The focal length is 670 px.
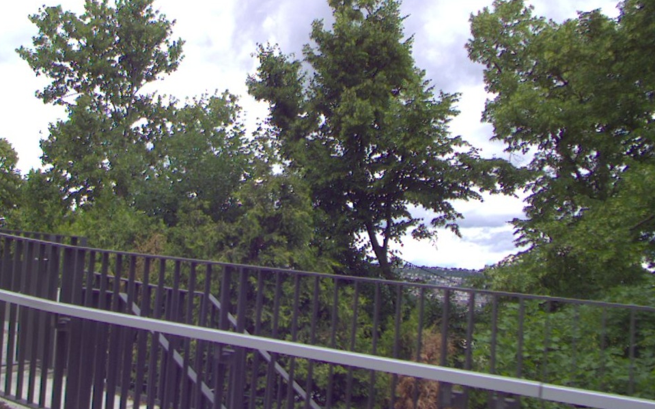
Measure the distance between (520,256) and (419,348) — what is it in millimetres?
10489

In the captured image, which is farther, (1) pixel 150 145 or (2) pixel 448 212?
(1) pixel 150 145

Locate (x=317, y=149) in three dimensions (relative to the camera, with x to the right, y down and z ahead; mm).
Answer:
(-340, -1568, 20442)

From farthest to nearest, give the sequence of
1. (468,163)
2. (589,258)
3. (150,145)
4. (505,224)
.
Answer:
(150,145), (505,224), (468,163), (589,258)

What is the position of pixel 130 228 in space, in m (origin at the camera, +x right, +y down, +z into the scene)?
(-3.67, 0.41, 12.14)

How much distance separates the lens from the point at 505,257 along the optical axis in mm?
18298

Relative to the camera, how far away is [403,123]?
62.4ft

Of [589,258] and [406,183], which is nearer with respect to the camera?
[589,258]

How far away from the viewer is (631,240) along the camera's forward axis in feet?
45.6

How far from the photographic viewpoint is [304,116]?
914 inches

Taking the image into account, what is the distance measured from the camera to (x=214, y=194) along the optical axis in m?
19.2

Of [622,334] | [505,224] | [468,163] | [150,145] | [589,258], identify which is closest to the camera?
[622,334]

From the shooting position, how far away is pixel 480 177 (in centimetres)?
2001

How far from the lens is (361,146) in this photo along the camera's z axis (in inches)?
902

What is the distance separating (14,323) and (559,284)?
46.2 feet

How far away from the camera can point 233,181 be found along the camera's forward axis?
701 inches

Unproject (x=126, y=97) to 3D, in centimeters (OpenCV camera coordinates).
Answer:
(-839, -433, 2752)

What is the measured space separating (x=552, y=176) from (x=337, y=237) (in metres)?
9.05

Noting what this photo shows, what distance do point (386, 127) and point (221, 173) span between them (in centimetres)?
589

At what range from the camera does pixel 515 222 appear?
22.9 metres

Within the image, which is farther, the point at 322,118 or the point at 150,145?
the point at 150,145

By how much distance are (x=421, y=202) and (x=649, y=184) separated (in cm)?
590

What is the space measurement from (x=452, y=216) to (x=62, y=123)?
45.4 ft
